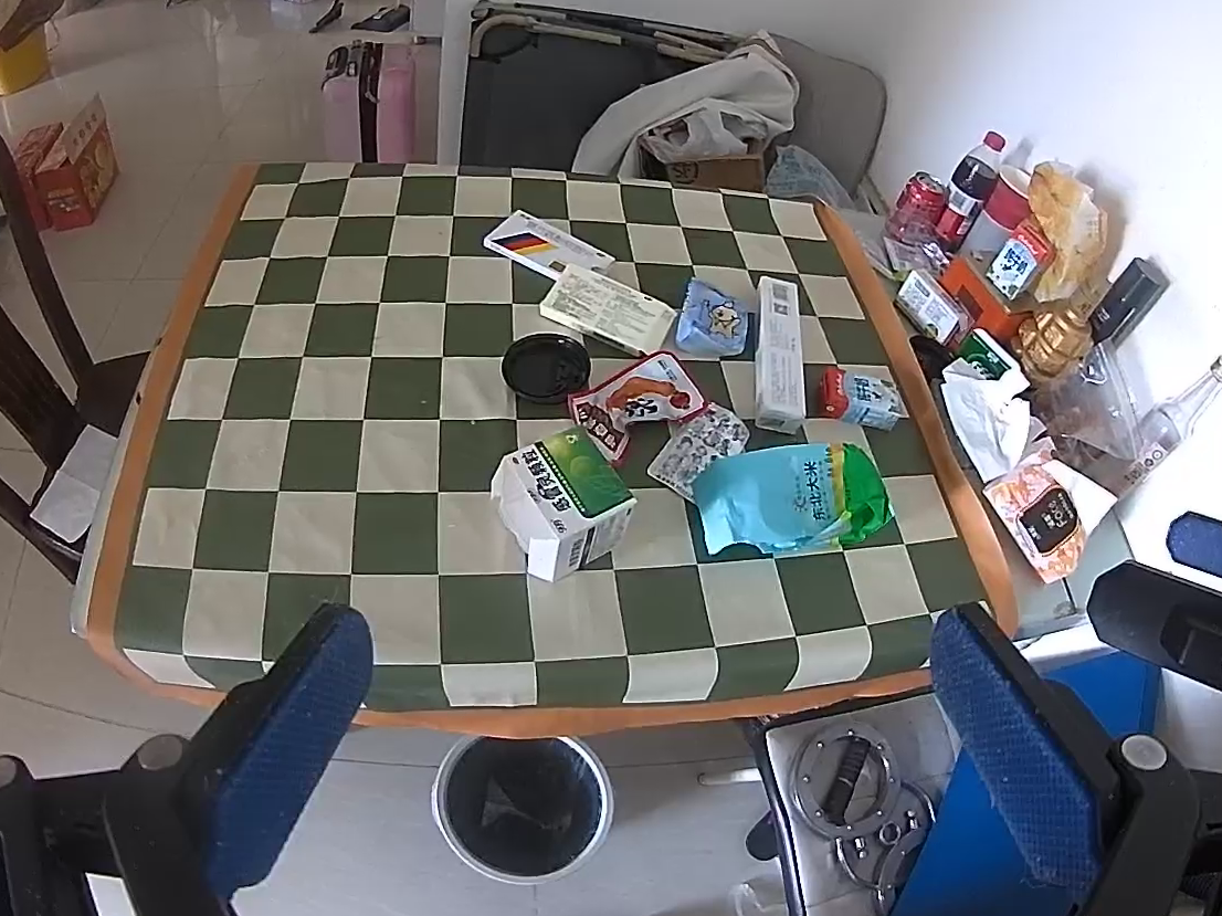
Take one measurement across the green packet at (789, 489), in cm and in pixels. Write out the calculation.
Real span ~ 10.9 cm
Edge pixels: (784, 447), (798, 550)
Apparent span = sqrt((798 - 784)**2 + (550 - 447)**2) = 104 px
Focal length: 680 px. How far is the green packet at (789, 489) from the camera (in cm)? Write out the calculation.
Distance from the camera = focal length * real span / apparent span = 680 * 10.9 / 104 = 71.3 cm
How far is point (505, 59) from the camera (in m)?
1.42
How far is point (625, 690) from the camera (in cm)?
59.9
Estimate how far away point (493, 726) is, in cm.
58.1
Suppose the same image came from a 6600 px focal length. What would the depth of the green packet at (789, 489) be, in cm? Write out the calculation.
Distance from the camera = focal length * real span / apparent span = 6600 * 10.9 / 104 = 691.7 cm
